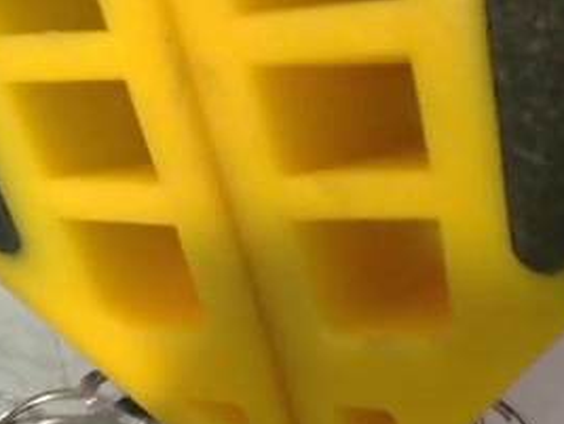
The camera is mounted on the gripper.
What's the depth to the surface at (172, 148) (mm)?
Around 56 millimetres
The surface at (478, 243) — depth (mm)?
Around 50 millimetres
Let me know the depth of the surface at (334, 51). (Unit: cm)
Around 4.8 centimetres
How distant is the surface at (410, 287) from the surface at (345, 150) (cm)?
Around 1.2 centimetres
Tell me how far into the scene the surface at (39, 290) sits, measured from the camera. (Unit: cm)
Around 6.9 centimetres
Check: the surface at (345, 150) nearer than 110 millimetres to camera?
Yes
